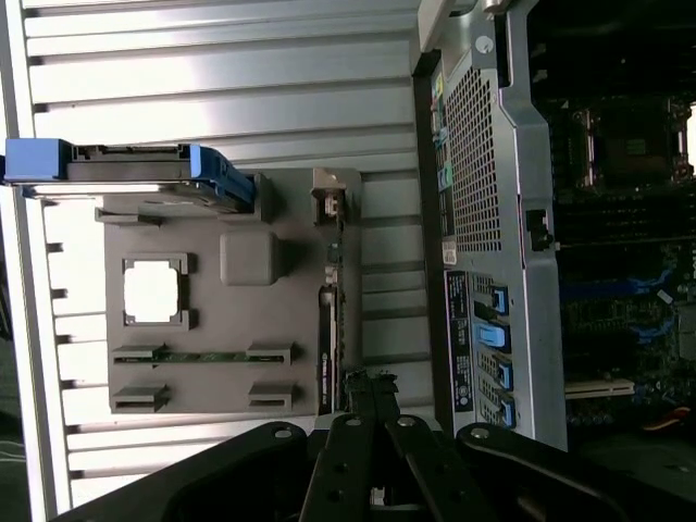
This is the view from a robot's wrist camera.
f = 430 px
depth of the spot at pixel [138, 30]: 0.364 m
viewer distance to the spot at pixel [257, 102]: 0.366 m
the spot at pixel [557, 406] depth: 0.204 m
